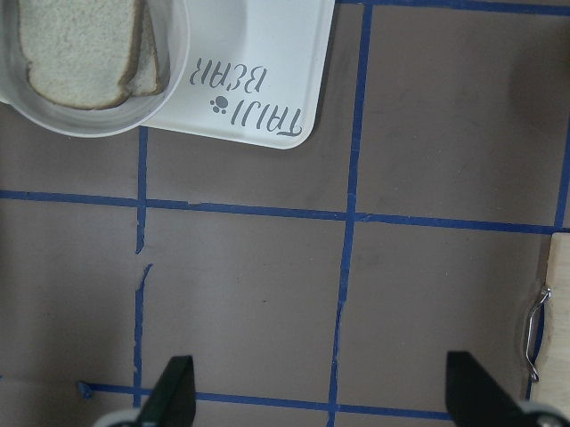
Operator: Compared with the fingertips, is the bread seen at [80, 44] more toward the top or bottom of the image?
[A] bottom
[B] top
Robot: [B]
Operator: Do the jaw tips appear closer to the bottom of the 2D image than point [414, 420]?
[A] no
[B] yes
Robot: [A]
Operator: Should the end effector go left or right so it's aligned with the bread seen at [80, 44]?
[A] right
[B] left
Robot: [B]
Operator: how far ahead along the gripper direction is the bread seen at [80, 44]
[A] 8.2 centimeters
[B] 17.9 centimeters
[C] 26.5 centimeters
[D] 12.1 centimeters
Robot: [C]
